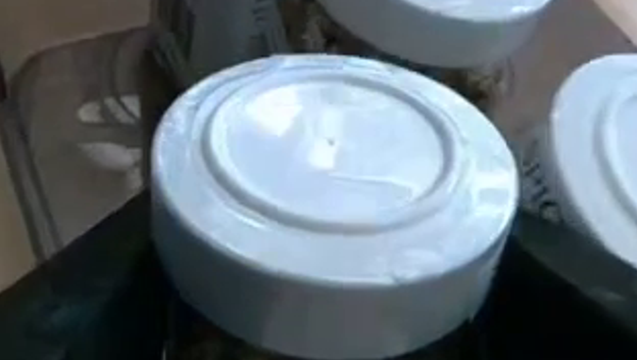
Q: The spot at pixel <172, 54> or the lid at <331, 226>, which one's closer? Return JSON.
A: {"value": "lid at <331, 226>"}
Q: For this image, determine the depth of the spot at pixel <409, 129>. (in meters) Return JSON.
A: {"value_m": 0.09}
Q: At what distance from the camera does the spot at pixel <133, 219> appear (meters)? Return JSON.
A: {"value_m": 0.09}
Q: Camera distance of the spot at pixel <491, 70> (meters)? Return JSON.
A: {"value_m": 0.12}
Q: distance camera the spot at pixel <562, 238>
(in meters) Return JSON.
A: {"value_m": 0.09}
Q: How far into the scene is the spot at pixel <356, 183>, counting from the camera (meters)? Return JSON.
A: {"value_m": 0.08}
